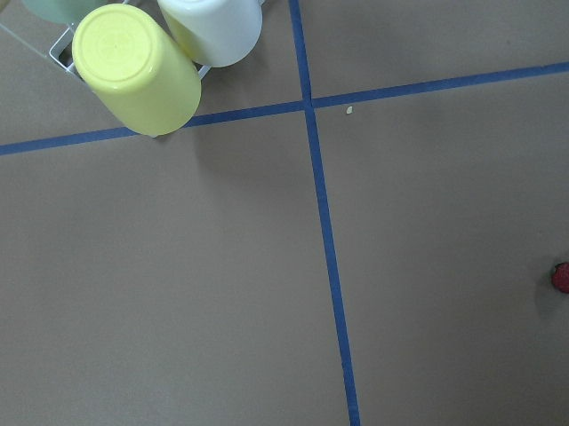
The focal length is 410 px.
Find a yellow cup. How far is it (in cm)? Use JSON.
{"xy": [127, 59], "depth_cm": 25.1}
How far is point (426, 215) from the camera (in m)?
0.40
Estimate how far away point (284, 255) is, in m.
0.40
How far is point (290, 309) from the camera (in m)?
0.40
